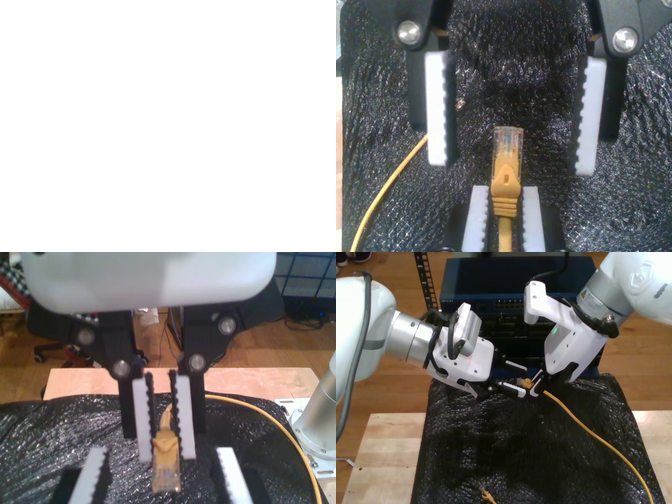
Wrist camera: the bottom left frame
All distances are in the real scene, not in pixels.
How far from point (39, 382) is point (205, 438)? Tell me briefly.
Close to 151.0 centimetres.
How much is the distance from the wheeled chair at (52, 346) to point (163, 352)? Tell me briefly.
approx 66.4 centimetres
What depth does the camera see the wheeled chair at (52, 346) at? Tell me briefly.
188.2 centimetres, roughly.
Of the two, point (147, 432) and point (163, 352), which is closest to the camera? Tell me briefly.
It looks like point (147, 432) is nearer.
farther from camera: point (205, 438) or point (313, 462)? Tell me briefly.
Point (313, 462) lies farther out.
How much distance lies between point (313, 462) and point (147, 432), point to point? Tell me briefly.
My estimate is 51.1 centimetres.
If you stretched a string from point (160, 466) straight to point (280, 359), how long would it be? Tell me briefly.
Somewhere around 214.7 centimetres.
